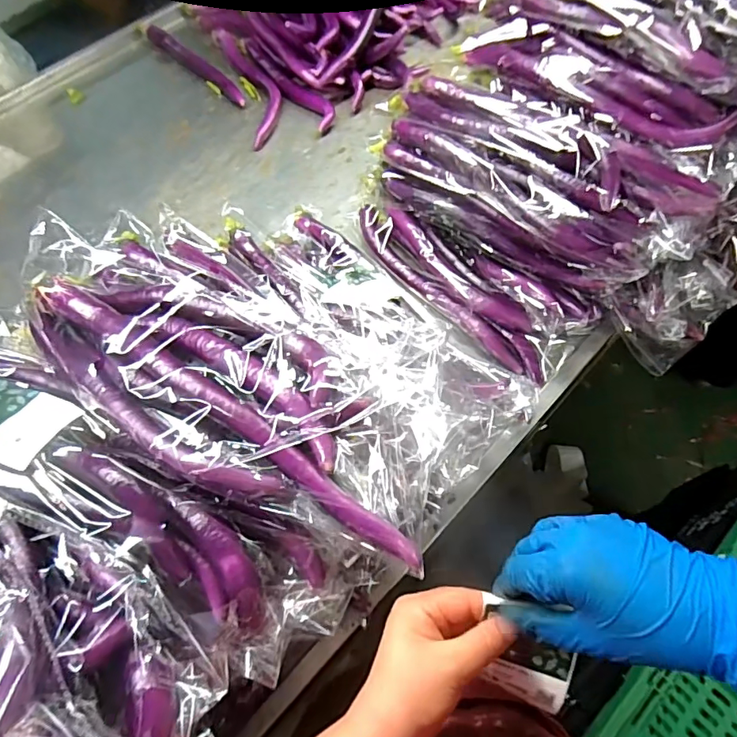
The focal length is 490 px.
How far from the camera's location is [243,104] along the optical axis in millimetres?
852

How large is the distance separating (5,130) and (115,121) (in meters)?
0.191

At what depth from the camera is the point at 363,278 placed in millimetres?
608

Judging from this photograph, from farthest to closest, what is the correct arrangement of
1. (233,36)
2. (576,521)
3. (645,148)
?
(233,36)
(645,148)
(576,521)

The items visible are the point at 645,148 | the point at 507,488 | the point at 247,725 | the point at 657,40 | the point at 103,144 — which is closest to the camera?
the point at 247,725

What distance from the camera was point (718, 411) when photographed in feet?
4.451

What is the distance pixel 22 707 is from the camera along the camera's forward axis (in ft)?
0.802

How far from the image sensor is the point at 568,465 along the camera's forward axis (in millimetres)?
1306

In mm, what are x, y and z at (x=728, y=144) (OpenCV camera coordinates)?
(393, -244, 532)

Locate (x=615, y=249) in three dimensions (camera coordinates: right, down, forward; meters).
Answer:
(0.252, -0.121, 0.497)

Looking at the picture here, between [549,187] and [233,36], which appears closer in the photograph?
[549,187]

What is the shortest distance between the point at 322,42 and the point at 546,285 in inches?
23.87

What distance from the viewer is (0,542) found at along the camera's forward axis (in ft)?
1.068

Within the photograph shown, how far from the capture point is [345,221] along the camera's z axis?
28.57 inches

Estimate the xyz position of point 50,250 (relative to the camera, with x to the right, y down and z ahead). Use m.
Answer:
(-0.280, -0.104, 0.429)

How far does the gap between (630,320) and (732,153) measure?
200 millimetres

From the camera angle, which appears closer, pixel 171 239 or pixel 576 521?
pixel 576 521

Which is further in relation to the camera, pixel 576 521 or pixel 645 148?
pixel 645 148

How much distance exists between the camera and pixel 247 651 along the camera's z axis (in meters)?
0.331

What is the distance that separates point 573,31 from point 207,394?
23.66 inches

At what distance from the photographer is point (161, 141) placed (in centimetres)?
82.8

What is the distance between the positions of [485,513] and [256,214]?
81.4 centimetres

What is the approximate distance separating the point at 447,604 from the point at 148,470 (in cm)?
22.3
